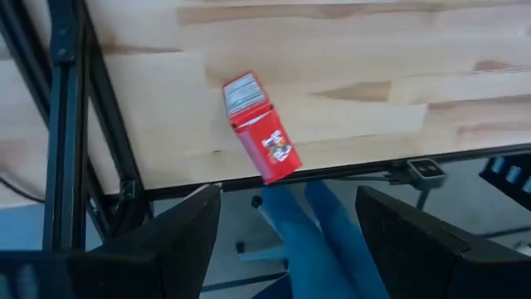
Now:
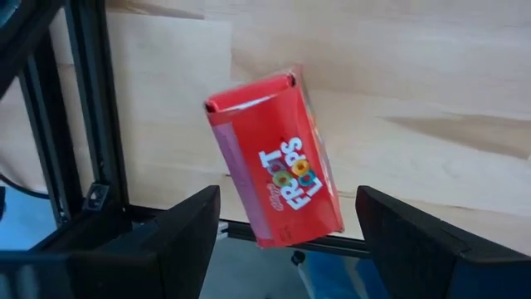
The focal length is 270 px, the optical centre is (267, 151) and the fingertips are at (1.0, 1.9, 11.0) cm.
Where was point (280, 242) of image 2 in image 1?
[276, 177]
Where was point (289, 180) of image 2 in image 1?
[277, 149]
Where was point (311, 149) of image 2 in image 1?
[284, 133]
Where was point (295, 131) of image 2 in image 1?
[276, 127]
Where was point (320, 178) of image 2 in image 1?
[290, 144]
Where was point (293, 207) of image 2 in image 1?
[280, 160]
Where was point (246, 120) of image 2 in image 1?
[254, 128]
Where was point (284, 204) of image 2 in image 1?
[276, 160]
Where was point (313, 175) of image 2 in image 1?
[286, 144]
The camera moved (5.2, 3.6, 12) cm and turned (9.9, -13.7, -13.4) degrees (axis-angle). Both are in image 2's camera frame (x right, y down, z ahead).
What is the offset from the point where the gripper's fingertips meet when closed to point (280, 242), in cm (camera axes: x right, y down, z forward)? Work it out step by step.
Same point in image 1: (276, 177)
Lens distortion: small
With the camera's turn undone = (276, 177) rotated by (-9.9, 13.7, 13.4) degrees = (331, 236)
Shift in x = 331 - 280 = 51 px
Pixels from centre = 331 - 267 = 64 px
Depth = (focal length * move right - pixels from centre * move ahead) / shift = (270 * 5.2 - 64 * 12) / 51 = (1404 - 768) / 51 = 636 / 51 = 12.5 cm
Right of the camera = (x - centre x) * depth / focal length = (280 - 267) * 12.5 / 270 = 0.6 cm
Down from the camera = (y - centre y) * depth / focal length = (242 - 151) * 12.5 / 270 = 4.2 cm
Offset = (right, down, depth) - fingertips = (0.6, 4.2, 12.5) - (1.0, 1.9, 11.0) = (-0.4, 2.3, 1.5) cm
Between the fingers? no
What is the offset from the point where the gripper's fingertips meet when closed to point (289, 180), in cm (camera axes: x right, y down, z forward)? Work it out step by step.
Same point in image 1: (277, 149)
Lens distortion: small
With the camera's turn undone = (277, 149) rotated by (-9.9, 13.7, 13.4) degrees = (338, 207)
Shift in x = 338 - 289 = 49 px
Pixels from centre = 338 - 267 = 71 px
Depth = (focal length * move right - pixels from centre * move ahead) / shift = (270 * 5.2 - 71 * 12) / 49 = (1404 - 852) / 49 = 552 / 49 = 11.3 cm
Right of the camera = (x - centre x) * depth / focal length = (289 - 267) * 11.3 / 270 = 0.9 cm
Down from the camera = (y - centre y) * depth / focal length = (180 - 151) * 11.3 / 270 = 1.2 cm
Offset = (right, down, depth) - fingertips = (0.9, 1.2, 11.3) - (1.0, 1.9, 11.0) = (-0.1, -0.7, 0.3) cm
Between the fingers? yes
